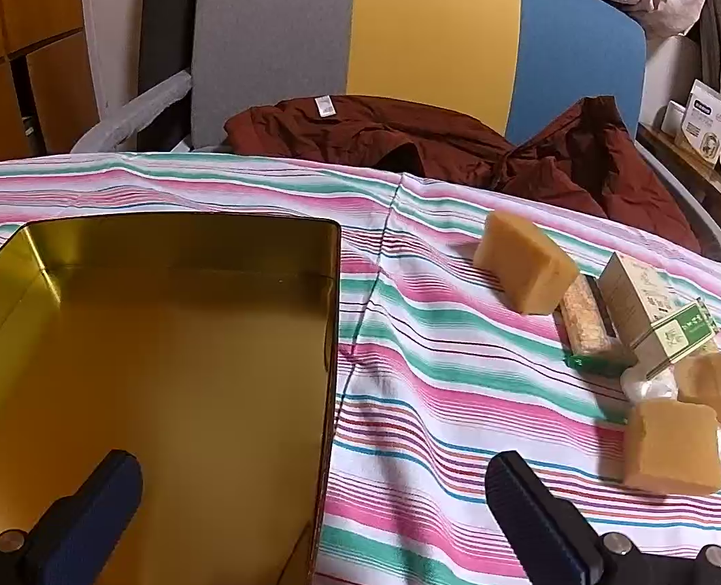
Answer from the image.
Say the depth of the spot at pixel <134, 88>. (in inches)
About 45.0 inches from the camera.
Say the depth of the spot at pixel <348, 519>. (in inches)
About 7.1 inches from the camera.
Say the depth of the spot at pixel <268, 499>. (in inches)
About 7.4 inches from the camera.
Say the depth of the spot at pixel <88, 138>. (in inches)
About 22.5 inches from the camera.
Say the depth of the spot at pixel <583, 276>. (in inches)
About 13.1 inches from the camera.
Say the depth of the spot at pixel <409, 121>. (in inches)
About 33.5 inches from the camera.
